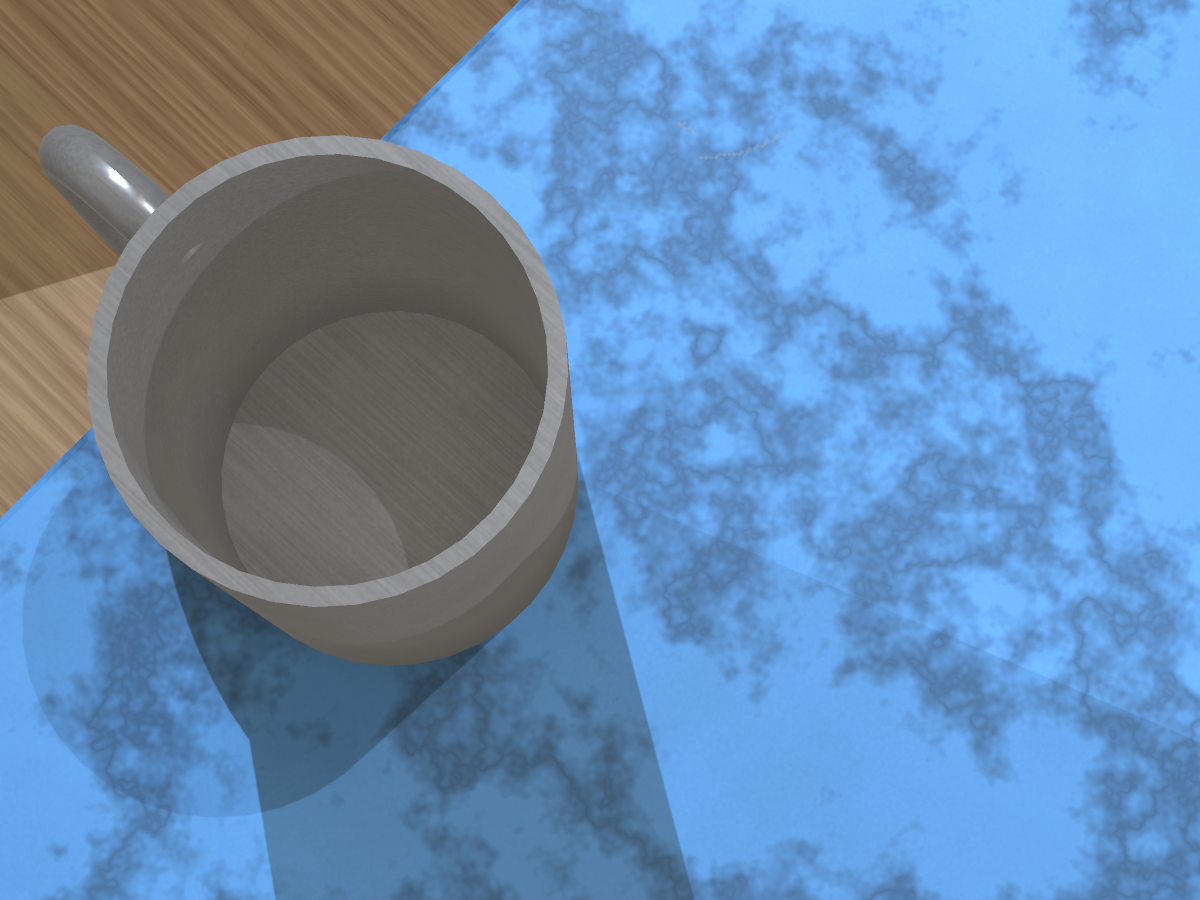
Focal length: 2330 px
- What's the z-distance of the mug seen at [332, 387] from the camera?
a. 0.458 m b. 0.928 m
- a
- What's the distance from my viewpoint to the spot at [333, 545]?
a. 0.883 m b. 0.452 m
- b
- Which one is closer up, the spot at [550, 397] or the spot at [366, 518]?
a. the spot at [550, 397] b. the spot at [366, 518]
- a
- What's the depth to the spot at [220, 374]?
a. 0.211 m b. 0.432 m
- b
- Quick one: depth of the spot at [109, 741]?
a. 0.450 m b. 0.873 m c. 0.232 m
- a
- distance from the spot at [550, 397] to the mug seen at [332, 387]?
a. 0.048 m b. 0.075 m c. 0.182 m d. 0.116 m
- d
